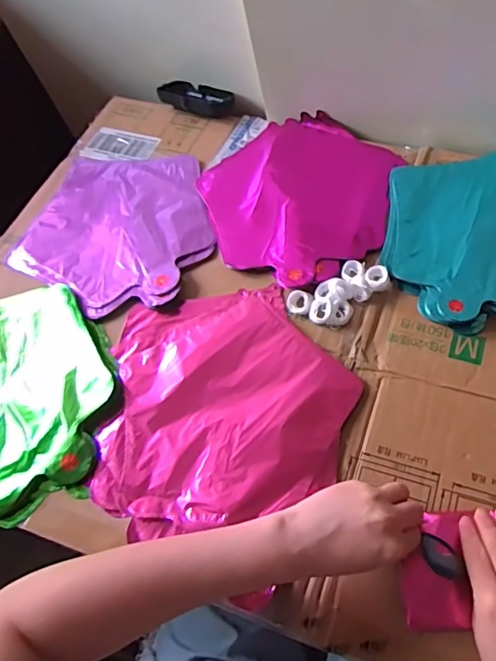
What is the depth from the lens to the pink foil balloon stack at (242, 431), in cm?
51.3
